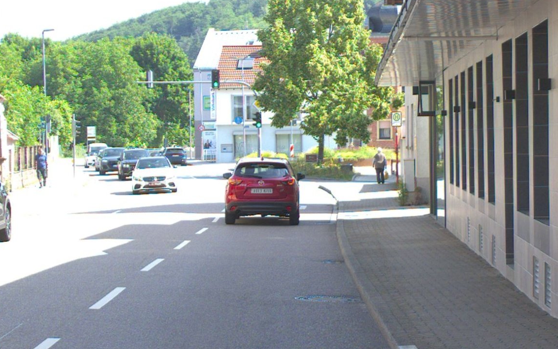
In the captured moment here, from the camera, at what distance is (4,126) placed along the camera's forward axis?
6295cm

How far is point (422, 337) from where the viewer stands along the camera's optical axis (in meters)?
14.4

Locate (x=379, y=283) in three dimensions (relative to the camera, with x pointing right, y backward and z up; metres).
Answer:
(1.25, -20.76, -1.36)

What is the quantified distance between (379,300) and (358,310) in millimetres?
603

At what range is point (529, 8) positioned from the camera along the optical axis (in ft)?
53.8

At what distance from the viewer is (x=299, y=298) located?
19524mm

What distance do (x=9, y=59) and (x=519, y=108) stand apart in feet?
180

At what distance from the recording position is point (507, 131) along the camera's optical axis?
21.5 metres

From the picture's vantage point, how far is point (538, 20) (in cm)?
1711

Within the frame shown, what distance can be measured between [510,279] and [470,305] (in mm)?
3288

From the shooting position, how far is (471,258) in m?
24.3

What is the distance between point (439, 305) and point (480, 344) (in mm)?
3700

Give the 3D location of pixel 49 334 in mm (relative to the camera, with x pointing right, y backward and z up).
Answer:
(-2105, -15167, -1450)

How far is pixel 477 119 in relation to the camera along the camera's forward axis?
93.2 ft

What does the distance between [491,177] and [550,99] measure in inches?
321

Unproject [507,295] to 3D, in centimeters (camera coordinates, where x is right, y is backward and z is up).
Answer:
(248, -1806, -131)

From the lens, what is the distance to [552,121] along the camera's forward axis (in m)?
16.6

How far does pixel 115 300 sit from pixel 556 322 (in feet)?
19.3
